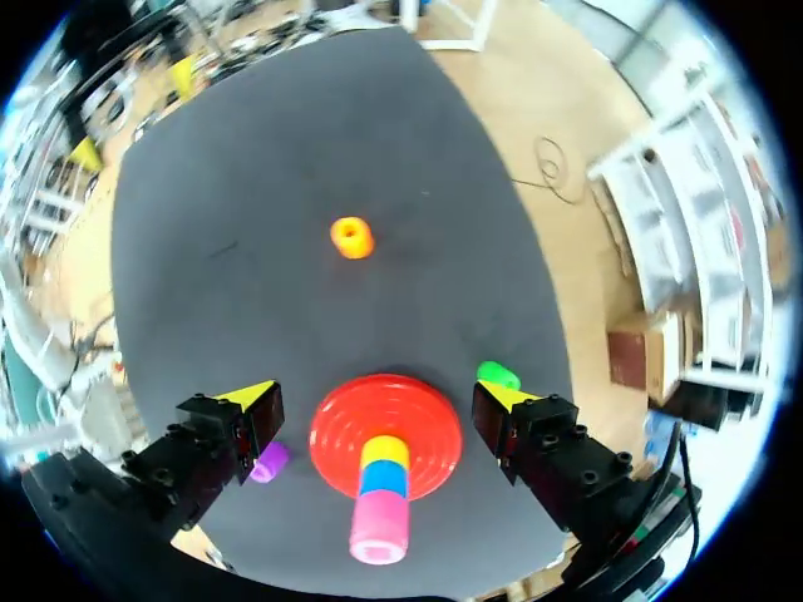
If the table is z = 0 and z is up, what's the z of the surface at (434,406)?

It's 23 mm up.

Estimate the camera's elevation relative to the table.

It's 286 mm up.

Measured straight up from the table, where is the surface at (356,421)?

It's 23 mm up.

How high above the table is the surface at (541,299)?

Its height is 0 mm.

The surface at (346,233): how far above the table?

Its height is 46 mm.

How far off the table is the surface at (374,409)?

Its height is 23 mm.

